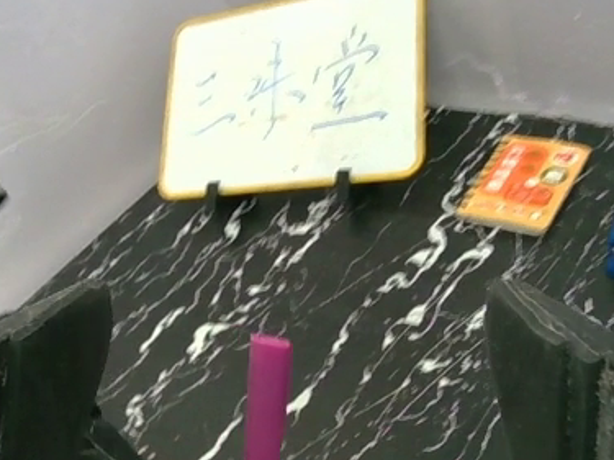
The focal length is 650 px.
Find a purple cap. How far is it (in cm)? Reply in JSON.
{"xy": [269, 352], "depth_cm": 18.8}
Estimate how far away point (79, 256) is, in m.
0.73
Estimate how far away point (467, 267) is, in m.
0.51
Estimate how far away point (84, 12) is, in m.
0.71
